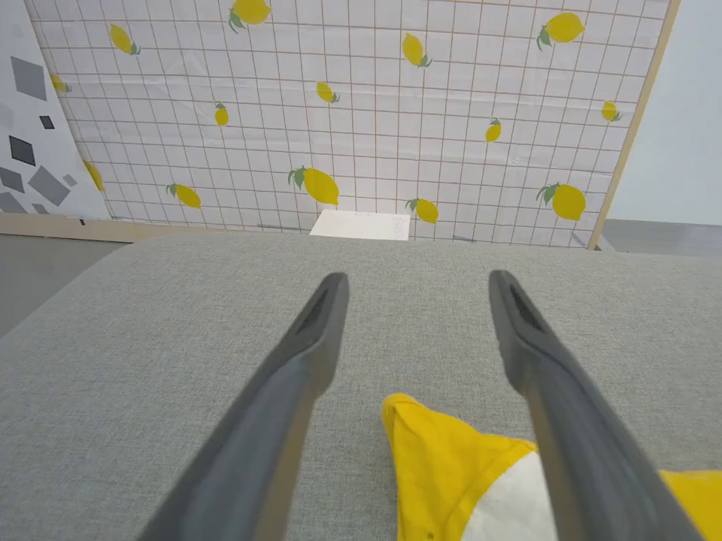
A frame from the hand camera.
Query: Is the camera more than 30 centimeters away from the spot at (521, 61)? Return a boolean.
Result: true
Query: Does the camera see the spot at (663, 116) from a shorter distance than the spot at (16, 151)? Return a boolean.
Result: true
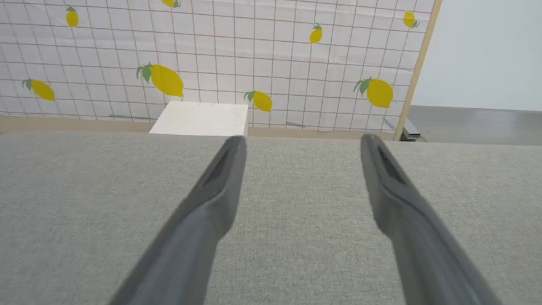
Query: Is the camera more than 150 centimeters away from the spot at (532, 14)? Return a boolean.
Result: false
Query: Does the camera see the spot at (499, 213) from a shorter distance than the spot at (310, 273)? Return a boolean.
Result: false
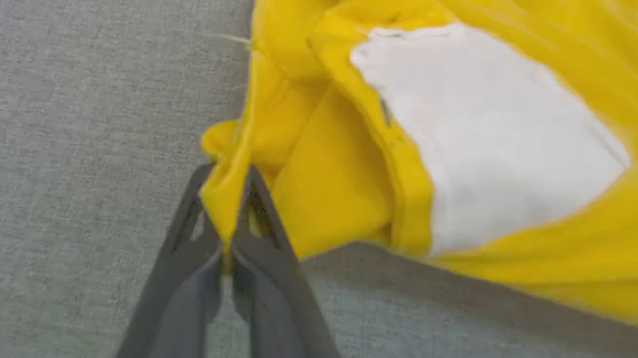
Query: Is the camera more than 30 centimeters away from the spot at (19, 123)? Return a boolean.
Result: false
Query: Does the camera see the spot at (373, 330) from a shorter distance than the spot at (599, 64)? Return a boolean.
Result: true
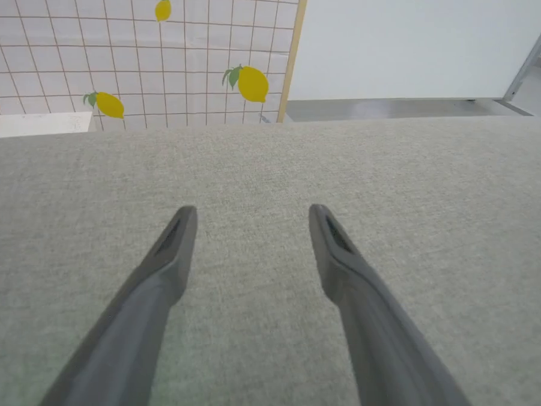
Query: Is the camera more than 25 centimeters away from the spot at (29, 242)? Return a boolean.
Result: false
Query: Does the camera see the spot at (353, 330) from a shorter distance than the spot at (454, 236)? Return a boolean.
Result: true
